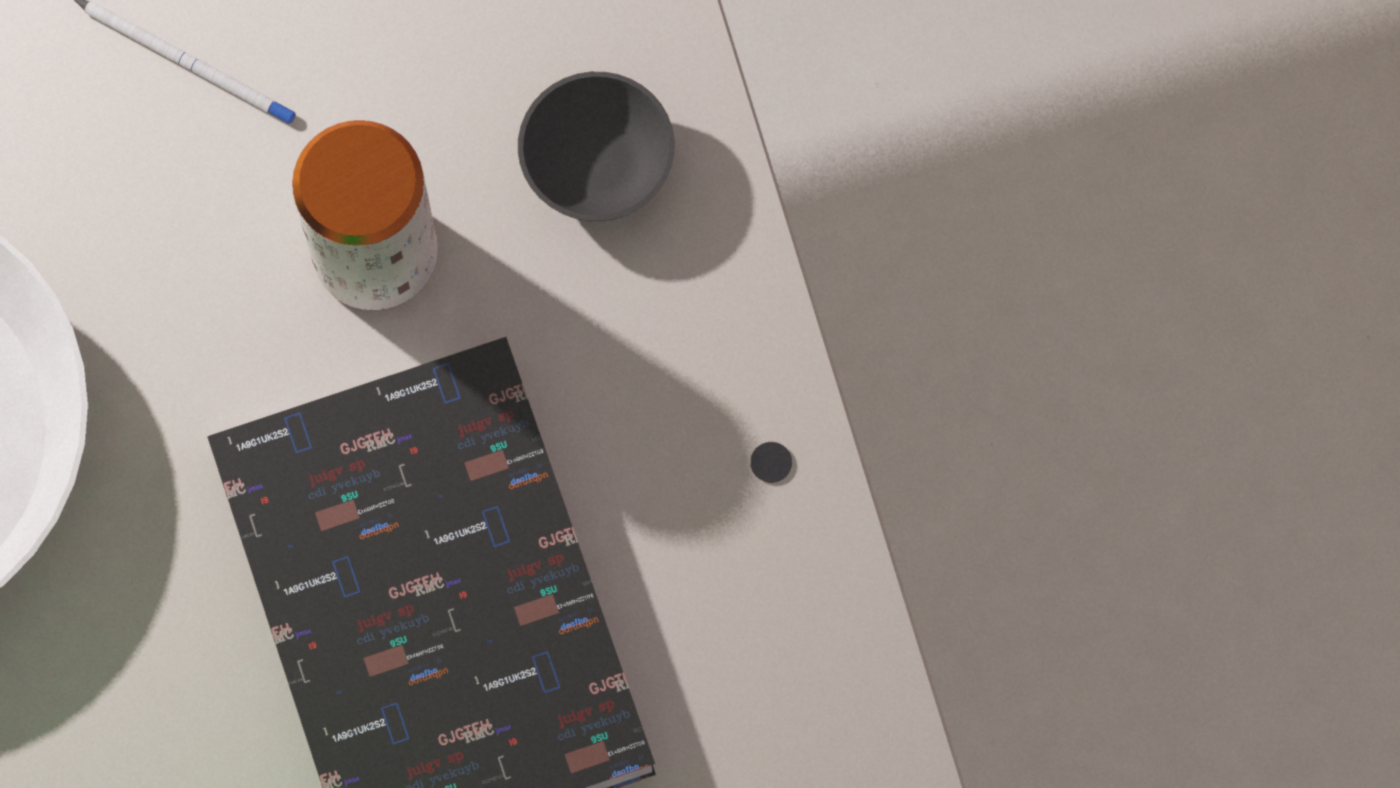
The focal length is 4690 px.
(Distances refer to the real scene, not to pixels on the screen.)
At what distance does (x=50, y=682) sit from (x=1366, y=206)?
49.67 inches

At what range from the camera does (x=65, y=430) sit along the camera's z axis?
2.402 m

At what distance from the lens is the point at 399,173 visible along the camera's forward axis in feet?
7.673

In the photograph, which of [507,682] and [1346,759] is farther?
[1346,759]

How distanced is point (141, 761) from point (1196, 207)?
3.874 ft

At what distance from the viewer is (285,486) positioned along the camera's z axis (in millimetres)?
2391

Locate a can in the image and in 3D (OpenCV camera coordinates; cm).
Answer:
(365, 214), at (-16.6, -8.9, 233.3)

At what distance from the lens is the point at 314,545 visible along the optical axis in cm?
238.2

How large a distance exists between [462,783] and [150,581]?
0.657 feet

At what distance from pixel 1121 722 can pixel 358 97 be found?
0.964 meters

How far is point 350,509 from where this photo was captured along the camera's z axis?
238.7cm

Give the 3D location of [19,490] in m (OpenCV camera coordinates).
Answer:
(-0.351, 0.050, 2.418)

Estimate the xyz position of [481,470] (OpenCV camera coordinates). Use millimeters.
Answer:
(-112, 39, 2392)

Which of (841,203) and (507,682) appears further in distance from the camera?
(841,203)

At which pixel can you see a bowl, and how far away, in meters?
[596,146], 2.466 meters

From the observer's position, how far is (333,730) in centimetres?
235.7

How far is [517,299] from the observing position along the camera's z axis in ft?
8.032

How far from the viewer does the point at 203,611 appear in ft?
7.889
